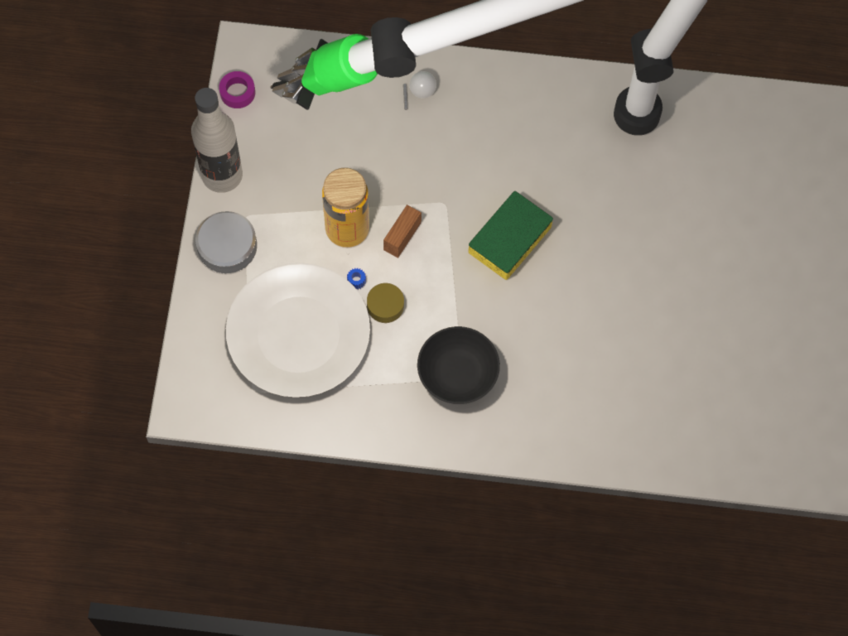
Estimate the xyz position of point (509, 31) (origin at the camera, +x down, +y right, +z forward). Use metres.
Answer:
(-0.599, 0.179, 3.786)

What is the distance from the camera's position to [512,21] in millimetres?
2262

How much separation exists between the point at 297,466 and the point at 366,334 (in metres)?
0.963

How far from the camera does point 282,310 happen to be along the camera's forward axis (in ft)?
8.374

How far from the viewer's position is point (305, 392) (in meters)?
2.489

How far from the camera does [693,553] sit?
338.1 cm

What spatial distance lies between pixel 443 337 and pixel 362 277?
5.77 inches

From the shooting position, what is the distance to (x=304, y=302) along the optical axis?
2.557m

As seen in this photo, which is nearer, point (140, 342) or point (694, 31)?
point (140, 342)

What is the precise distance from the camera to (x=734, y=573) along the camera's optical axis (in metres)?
3.368

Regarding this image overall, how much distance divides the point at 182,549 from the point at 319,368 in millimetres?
973

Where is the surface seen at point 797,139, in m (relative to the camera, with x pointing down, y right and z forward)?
(-0.262, 0.549, 2.667)

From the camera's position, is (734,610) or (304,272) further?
(734,610)

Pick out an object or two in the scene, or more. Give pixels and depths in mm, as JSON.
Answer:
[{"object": "sponge", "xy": [510, 235], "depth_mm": 2570}, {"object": "can", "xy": [226, 242], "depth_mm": 2556}]

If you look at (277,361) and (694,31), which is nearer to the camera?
(277,361)

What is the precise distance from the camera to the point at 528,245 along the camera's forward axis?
100.97 inches

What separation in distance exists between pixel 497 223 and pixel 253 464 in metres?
1.042

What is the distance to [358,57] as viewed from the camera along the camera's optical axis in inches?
90.97
